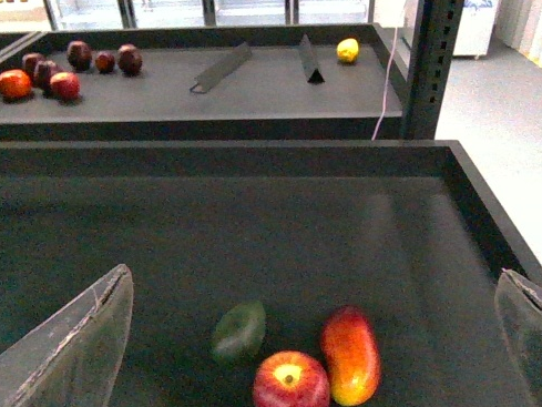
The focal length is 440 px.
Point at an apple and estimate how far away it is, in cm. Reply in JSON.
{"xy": [290, 387], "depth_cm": 44.2}
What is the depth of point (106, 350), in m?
0.085
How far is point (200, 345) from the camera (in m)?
0.541
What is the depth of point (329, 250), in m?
0.699
